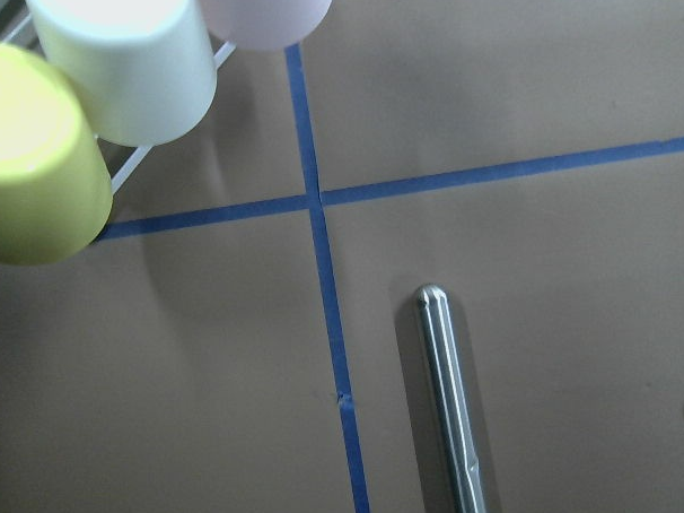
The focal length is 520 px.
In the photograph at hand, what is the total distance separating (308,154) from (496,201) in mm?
127

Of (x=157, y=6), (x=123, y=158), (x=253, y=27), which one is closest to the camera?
(x=157, y=6)

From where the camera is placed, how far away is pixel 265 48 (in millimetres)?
261

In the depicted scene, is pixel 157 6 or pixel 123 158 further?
pixel 123 158

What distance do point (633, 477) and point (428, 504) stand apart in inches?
5.61

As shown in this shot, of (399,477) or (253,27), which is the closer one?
(253,27)

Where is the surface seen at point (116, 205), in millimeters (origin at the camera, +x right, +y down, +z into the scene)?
(-144, -33, 338)

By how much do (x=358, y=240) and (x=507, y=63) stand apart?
0.15 metres

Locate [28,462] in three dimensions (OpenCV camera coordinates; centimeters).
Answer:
(-20.5, 13.5, 34.4)

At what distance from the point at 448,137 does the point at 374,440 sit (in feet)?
0.68

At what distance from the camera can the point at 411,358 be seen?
0.35 metres

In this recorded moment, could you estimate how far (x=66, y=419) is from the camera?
0.34 metres

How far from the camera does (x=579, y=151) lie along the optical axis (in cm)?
34.5

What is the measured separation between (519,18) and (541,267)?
16.2cm

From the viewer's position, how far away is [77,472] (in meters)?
0.34

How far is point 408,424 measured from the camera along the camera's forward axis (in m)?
0.35

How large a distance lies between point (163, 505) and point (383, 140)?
0.28 meters

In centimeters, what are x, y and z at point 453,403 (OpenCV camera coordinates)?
(7.1, 9.4, 33.4)

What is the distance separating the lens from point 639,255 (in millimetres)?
349

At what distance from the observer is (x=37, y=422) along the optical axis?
13.49 inches

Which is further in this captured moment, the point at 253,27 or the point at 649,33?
the point at 649,33

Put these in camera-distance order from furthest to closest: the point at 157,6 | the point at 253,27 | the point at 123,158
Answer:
1. the point at 123,158
2. the point at 253,27
3. the point at 157,6

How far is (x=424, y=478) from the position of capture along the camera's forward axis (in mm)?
352
